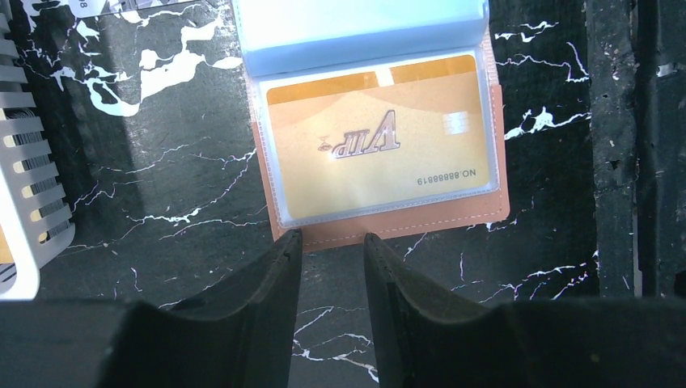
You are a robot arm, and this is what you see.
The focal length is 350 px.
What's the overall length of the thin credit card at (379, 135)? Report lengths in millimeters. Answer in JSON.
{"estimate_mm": 86}
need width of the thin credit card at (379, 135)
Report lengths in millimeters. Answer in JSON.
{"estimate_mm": 56}
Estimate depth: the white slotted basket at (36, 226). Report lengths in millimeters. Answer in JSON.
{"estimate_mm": 134}
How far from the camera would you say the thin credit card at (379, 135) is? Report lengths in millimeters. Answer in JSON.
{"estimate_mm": 141}
